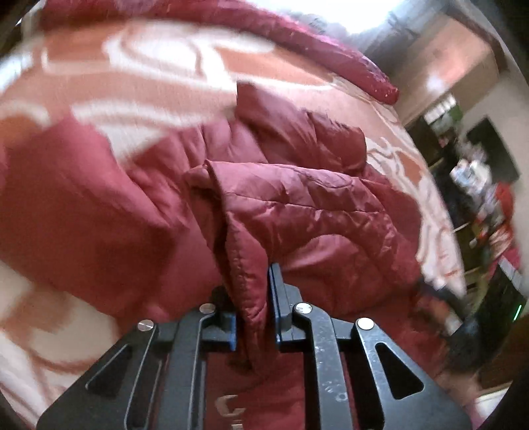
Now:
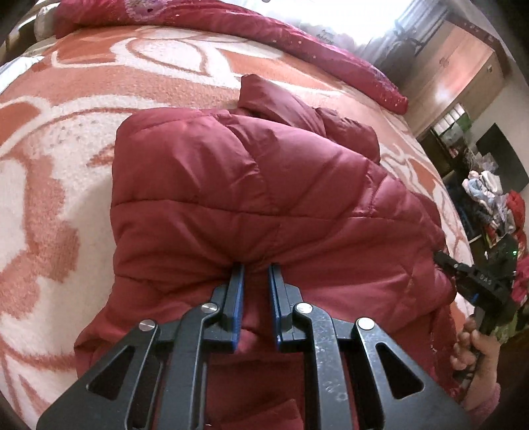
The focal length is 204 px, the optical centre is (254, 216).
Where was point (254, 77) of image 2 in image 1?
[250, 85]
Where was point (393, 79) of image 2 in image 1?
[384, 69]
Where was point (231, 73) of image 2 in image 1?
[226, 72]
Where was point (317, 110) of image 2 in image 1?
[309, 115]
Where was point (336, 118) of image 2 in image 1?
[327, 122]
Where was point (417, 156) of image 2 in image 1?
[405, 148]
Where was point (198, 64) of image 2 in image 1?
[194, 63]
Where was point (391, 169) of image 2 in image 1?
[378, 164]
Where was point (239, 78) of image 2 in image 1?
[234, 82]
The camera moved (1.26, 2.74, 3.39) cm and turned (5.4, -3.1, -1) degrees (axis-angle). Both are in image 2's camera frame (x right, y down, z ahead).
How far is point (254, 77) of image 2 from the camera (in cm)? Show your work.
In image 1: (250, 85)
Lens distortion: too large to triangulate
Depth by eye: about 25.2 cm
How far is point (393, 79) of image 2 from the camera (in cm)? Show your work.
In image 1: (384, 69)
Lens distortion: too large to triangulate
Depth by eye: about 139.4 cm
